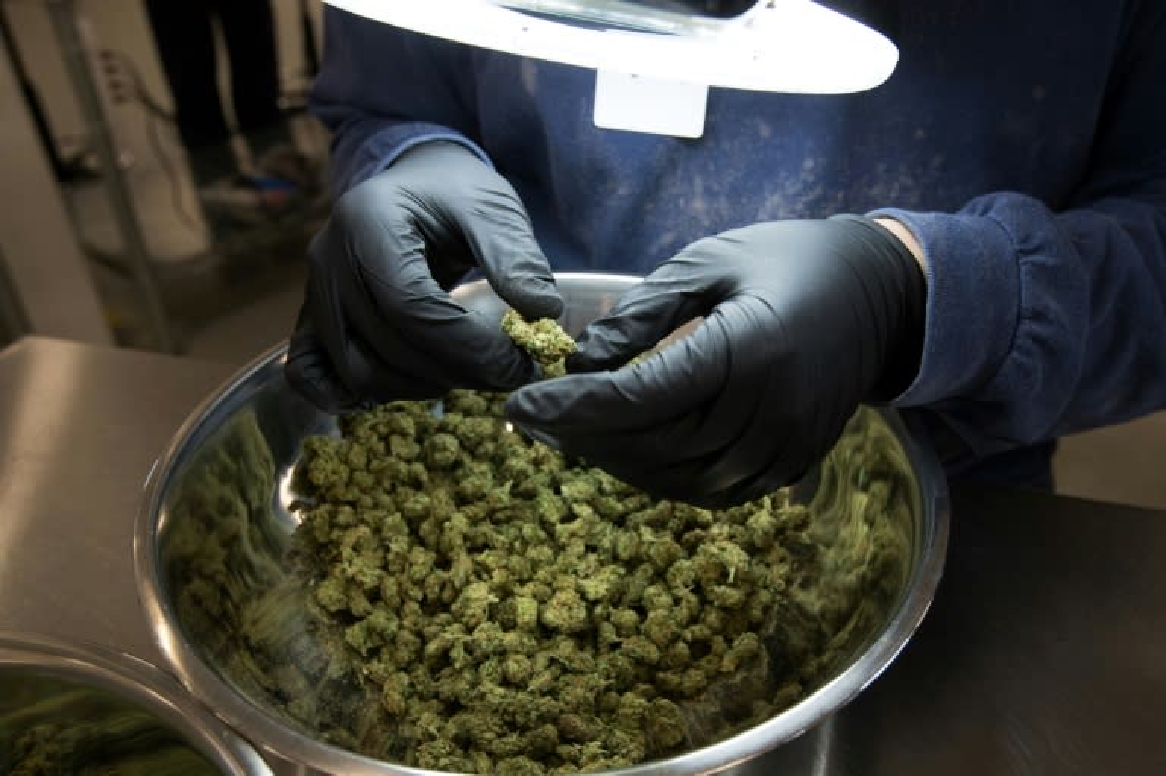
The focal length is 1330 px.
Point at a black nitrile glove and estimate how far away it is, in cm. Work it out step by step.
Location: (740, 359)
Opposite edges: (551, 444), (922, 274)
Size in the image = √((922 − 551)² + (444 − 274)²) = 408 px
Actual size ≈ 17.3 cm
Distance from the camera = focal length × actual size / size in the image = 1330 × 17.3 / 408 = 56.4 cm
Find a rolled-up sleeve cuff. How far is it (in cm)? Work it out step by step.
Location: (961, 301)
Opposite edges: (957, 395), (966, 213)
Size in the image = √((966 − 957)² + (395 − 213)²) = 182 px
Actual size ≈ 8.1 cm
Distance from the camera = focal length × actual size / size in the image = 1330 × 8.1 / 182 = 59.2 cm
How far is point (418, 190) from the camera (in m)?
0.652
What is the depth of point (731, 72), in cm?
44.5
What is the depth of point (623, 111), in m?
0.515
